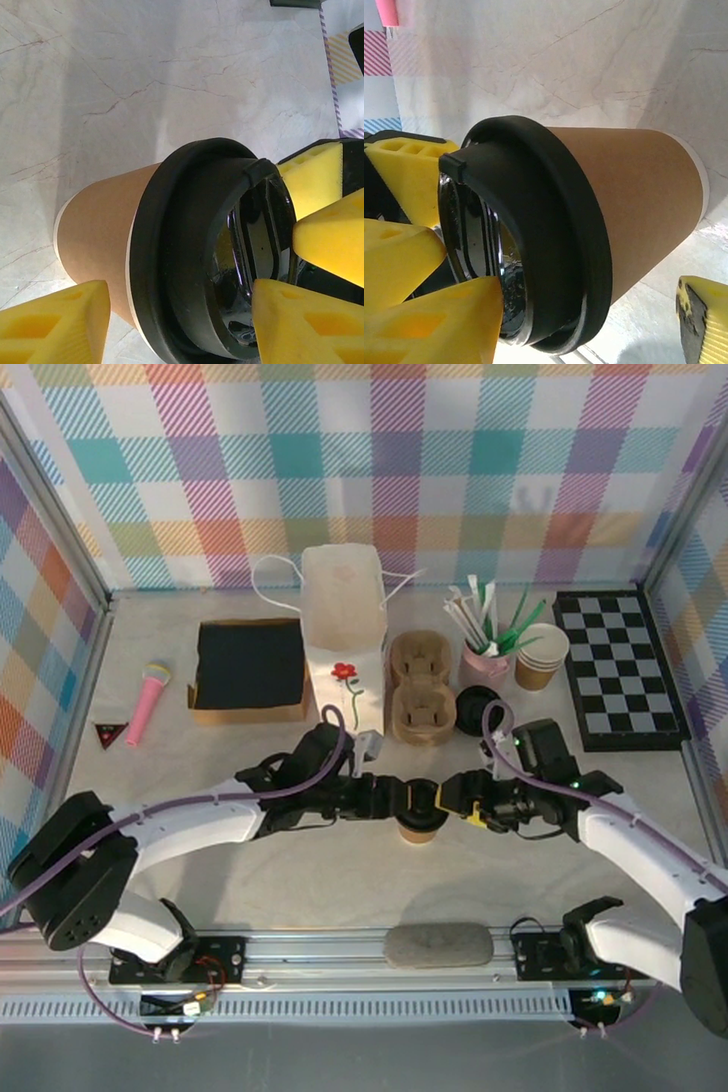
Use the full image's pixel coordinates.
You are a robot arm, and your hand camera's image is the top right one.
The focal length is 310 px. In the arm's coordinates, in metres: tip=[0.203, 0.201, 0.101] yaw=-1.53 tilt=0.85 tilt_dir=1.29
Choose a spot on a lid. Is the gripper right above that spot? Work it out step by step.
Lid: at (532, 222)
Where the gripper would land: (588, 292)
Offset right in the picture ≈ -0.005 m
Offset up in the picture ≈ 0.025 m
Picture right, in the arm's axes = (cos(yaw), sin(yaw)) = (cos(-1.53), sin(-1.53)) = (0.041, -0.999)
Picture up, in the arm's axes = (-sin(yaw), cos(yaw)) = (0.999, 0.041)
Move = offset right × picture right + offset up × picture up = -0.005 × (0.041, -0.999) + 0.025 × (0.999, 0.041) = (0.025, 0.006) m
Target = tip + move = (0.203, 0.201) + (0.025, 0.006) = (0.228, 0.207) m
Distance to move = √(0.025² + 0.006²) = 0.026 m
Lined up (within 0.02 m)? 0.026 ≥ 0.02, so no
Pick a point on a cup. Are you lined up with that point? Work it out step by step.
Cup: at (642, 189)
Where the gripper would land: (588, 292)
Offset right in the picture ≈ -0.006 m, ignoring height (the point only appears right of the landing spot because of the viewpoint)
Offset up in the picture ≈ 0.025 m
Picture right, in the arm's axes = (cos(yaw), sin(yaw)) = (cos(-1.53), sin(-1.53)) = (0.041, -0.999)
Picture up, in the arm's axes = (-sin(yaw), cos(yaw)) = (0.999, 0.041)
Move = offset right × picture right + offset up × picture up = -0.006 × (0.041, -0.999) + 0.025 × (0.999, 0.041) = (0.025, 0.007) m
Target = tip + move = (0.203, 0.201) + (0.025, 0.007) = (0.228, 0.208) m
Distance to move = √(0.025² + 0.007²) = 0.026 m
Lined up (within 0.02 m)? 0.026 ≥ 0.02, so no
